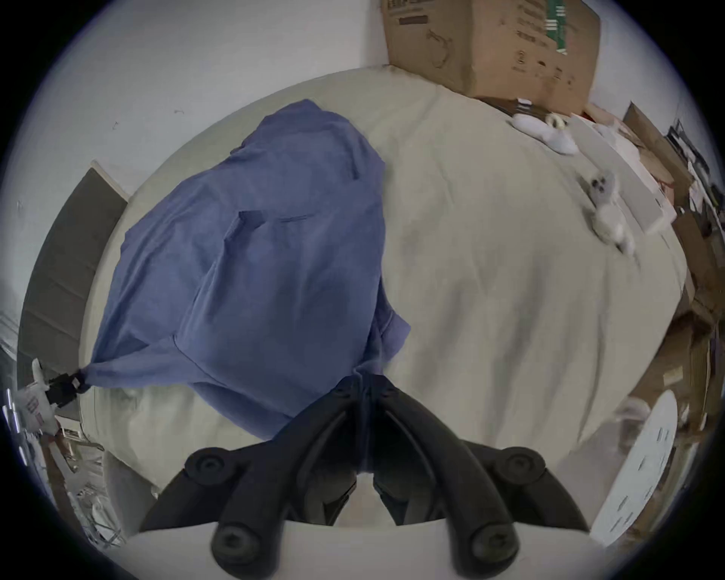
What is the depth value of point <455, 280>?
Options: 154 mm | 221 mm
Answer:
154 mm
Estimate the distance from the camera to point <310, 345>.
Options: 92 mm | 32 mm | 54 mm | 155 mm
Answer:
155 mm
I want to know how far point <458, 193> is from the camera.
Options: 189 mm | 335 mm
Answer:
189 mm
Is point <532, 188> located more distant from the camera compared to point <363, 446>?
Options: Yes | No
Answer:
Yes
